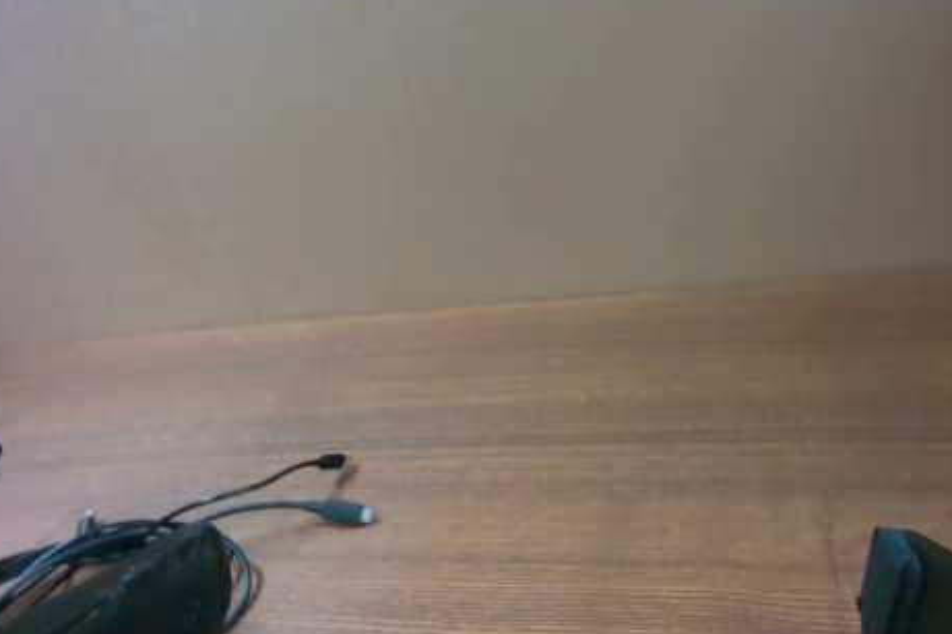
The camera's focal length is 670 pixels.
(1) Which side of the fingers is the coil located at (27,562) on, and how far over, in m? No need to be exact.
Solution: Left by 0.31 metres
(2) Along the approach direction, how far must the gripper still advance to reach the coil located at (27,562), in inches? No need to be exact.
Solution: Around 8 inches
